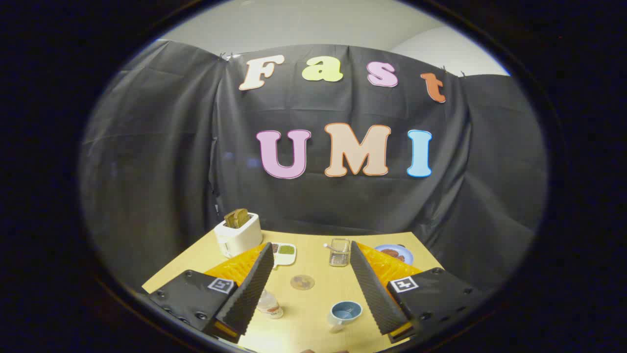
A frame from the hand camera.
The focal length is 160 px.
1. I want to know how far the surface at column 362, row 83 is from the surface at column 308, row 190. Use inches. Number only.
29.5
2. I want to know how far the surface at column 285, row 298 is from the surface at column 279, row 293. Use inches. Number only.
1.2
3. I want to know how far the surface at column 402, row 217 is from the surface at column 419, row 278. Use inches. Number only.
35.3
4. I need to know: is the surface at column 402, row 217 nearer the camera than the surface at column 419, row 278 is?
no
